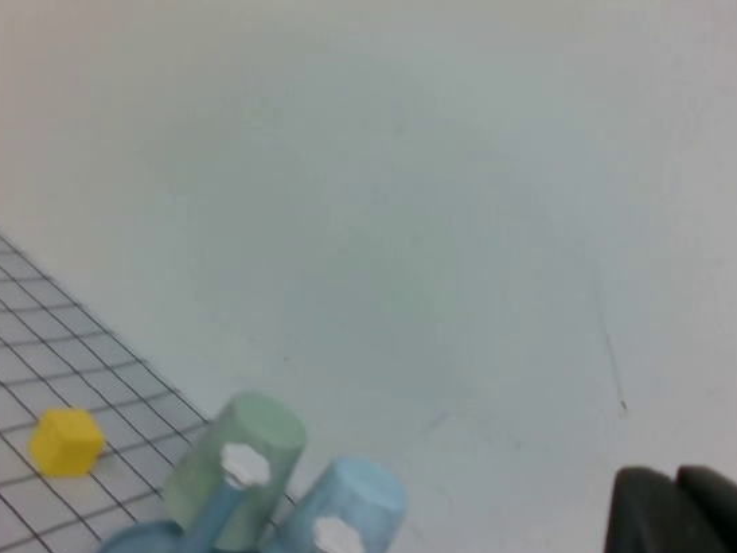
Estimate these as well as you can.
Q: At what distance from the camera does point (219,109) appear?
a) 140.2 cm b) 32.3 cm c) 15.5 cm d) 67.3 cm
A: d)
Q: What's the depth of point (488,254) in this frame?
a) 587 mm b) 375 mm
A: a)
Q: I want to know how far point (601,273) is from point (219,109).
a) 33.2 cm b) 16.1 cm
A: a)
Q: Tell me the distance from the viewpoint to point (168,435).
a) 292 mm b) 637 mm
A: b)
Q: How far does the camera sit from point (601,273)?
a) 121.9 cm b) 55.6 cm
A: b)
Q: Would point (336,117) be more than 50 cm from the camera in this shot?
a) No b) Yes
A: b)
